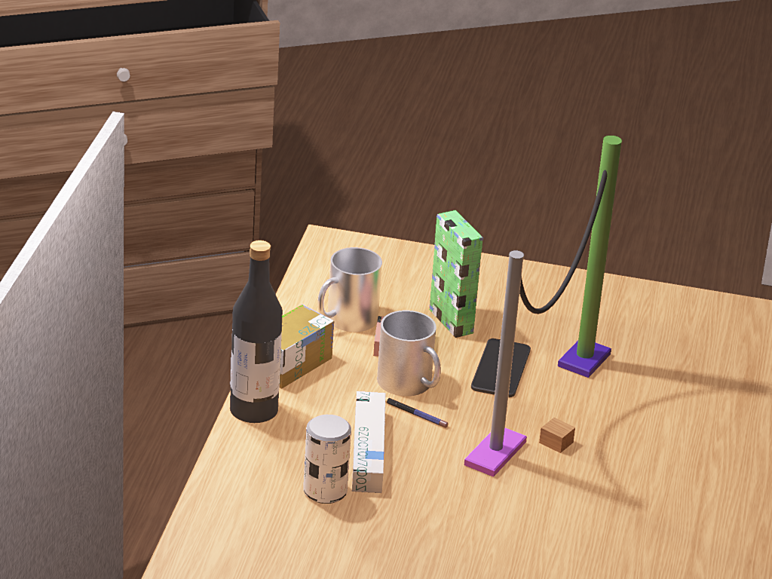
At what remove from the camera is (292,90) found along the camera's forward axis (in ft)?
21.443

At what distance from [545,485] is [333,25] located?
130.69 inches

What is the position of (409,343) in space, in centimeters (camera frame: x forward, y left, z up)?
(375.4, -3.7, -8.4)

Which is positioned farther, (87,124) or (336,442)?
(87,124)

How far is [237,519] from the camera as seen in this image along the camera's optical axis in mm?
3521

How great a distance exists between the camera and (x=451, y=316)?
155.62 inches

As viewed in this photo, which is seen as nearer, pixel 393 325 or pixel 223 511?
pixel 223 511

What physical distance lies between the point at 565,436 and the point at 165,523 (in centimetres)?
145.1

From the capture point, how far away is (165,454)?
5.123 meters

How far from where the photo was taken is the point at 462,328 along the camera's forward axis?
12.966 ft

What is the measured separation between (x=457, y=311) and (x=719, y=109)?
9.289 feet

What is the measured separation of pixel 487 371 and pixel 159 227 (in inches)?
66.51

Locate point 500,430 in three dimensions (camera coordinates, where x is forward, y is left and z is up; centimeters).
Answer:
(365.7, -17.5, -21.6)

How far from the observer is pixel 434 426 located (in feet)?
12.288

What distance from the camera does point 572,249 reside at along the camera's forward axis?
5928mm

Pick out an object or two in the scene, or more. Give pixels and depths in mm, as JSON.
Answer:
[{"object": "mug", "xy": [353, 289], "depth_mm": 3909}]

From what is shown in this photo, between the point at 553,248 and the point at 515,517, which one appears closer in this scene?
the point at 515,517

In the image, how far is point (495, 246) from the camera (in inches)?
232.88
